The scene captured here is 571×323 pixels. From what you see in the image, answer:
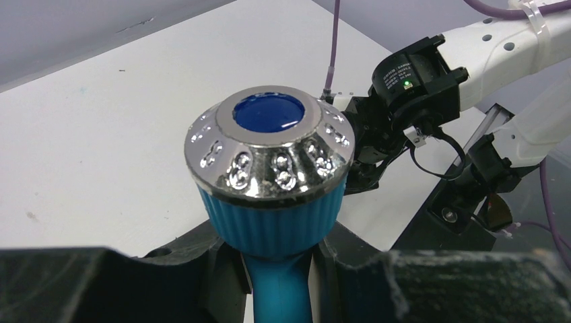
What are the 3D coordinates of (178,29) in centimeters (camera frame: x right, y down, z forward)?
(-26.2, -32.0, 68.5)

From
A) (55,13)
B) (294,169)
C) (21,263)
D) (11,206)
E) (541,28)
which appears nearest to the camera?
(21,263)

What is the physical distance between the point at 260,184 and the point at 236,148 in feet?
0.04

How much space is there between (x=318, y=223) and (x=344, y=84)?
2.103ft

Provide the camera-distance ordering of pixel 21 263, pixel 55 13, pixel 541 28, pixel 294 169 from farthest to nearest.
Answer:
pixel 55 13, pixel 541 28, pixel 294 169, pixel 21 263

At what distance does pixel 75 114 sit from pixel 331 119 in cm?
60.1

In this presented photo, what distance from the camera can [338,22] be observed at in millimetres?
806

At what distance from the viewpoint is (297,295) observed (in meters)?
0.10

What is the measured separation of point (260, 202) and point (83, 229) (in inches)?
18.59

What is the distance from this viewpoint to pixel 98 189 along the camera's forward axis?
0.46 meters

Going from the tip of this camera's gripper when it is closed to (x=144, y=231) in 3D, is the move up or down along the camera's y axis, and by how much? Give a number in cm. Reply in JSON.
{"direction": "down", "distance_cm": 8.4}

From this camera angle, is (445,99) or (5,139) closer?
(445,99)

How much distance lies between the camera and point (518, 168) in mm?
438

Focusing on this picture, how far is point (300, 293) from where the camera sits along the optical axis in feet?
0.33

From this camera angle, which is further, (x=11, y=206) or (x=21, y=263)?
(x=11, y=206)

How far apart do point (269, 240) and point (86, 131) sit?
56.2cm

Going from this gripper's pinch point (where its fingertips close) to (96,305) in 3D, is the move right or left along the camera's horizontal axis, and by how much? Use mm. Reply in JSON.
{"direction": "left", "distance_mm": 16}

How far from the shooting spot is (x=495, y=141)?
0.46 metres

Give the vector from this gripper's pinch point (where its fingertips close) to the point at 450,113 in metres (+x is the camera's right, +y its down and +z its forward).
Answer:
(0.155, -0.065, 0.122)

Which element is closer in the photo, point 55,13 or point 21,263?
point 21,263

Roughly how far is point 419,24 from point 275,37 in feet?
1.19

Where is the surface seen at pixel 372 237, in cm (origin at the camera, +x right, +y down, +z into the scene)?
(13.9, 12.2, 49.2)

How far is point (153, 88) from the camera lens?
1.911 feet

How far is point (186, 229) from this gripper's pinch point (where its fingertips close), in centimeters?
34.9

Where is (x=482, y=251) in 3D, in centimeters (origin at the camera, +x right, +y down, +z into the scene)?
(34.1, 15.3, 51.1)

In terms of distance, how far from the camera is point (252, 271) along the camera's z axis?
0.10 meters

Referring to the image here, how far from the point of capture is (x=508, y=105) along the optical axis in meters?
0.70
